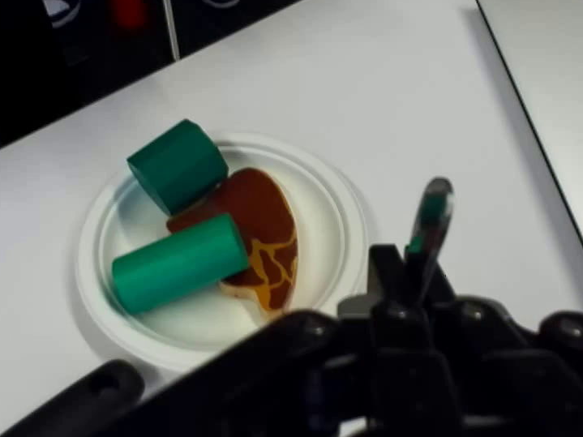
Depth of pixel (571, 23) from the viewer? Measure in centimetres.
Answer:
Maybe 42.4 centimetres.
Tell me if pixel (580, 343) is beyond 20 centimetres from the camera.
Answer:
Nope
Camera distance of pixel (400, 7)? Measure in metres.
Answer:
0.455 metres.
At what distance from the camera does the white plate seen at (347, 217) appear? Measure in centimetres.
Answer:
It's 32.3 centimetres away.
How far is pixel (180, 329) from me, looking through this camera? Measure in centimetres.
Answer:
29.4 centimetres.
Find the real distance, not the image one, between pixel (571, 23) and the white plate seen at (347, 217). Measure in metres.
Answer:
Roughly 0.240 metres.
